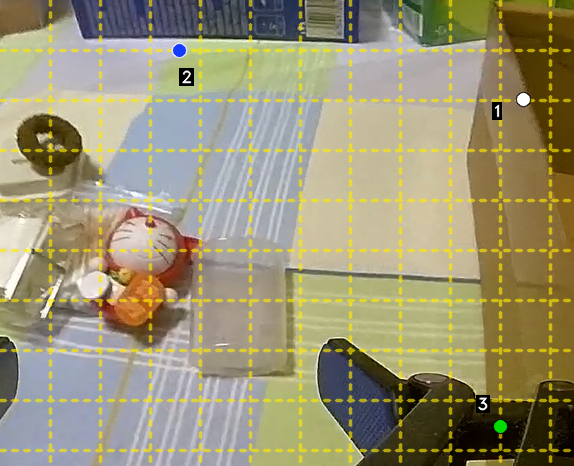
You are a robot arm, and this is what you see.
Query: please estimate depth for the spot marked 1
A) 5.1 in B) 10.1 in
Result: B) 10.1 in
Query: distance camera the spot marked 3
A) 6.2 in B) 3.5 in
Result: B) 3.5 in
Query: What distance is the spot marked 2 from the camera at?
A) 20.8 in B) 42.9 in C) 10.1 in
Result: A) 20.8 in
